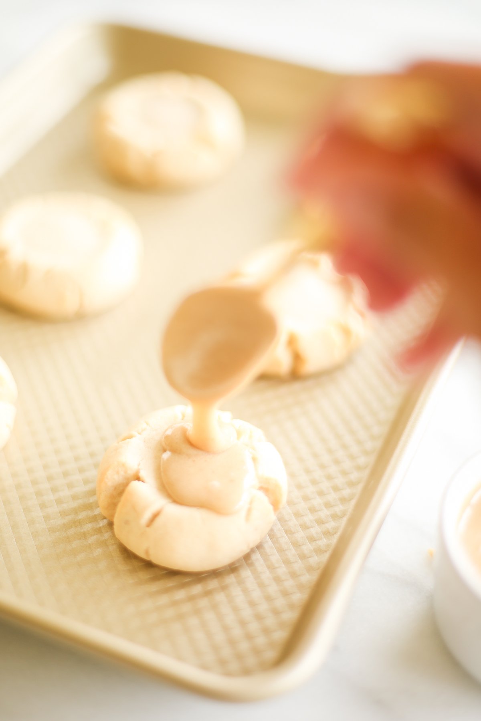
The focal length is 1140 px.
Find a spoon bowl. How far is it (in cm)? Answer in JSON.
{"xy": [218, 342], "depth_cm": 30.9}
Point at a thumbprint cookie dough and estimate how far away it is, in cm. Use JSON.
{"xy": [190, 491], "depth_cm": 33.2}
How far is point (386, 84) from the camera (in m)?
0.249
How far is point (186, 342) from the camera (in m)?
0.310
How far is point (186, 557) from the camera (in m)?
0.326
